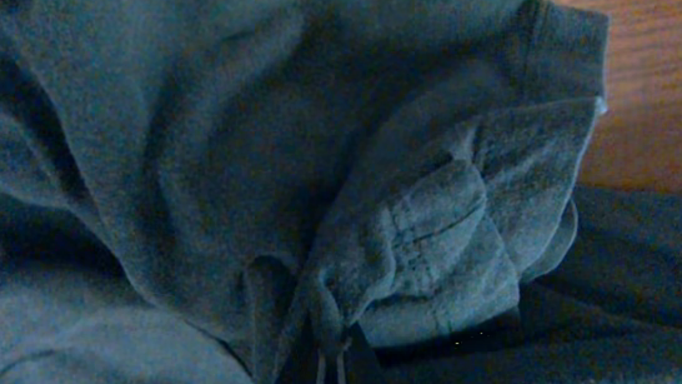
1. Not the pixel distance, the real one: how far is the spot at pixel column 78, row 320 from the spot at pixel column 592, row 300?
201 mm
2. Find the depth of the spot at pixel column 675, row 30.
160 mm
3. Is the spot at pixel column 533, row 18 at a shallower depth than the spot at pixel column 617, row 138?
Yes
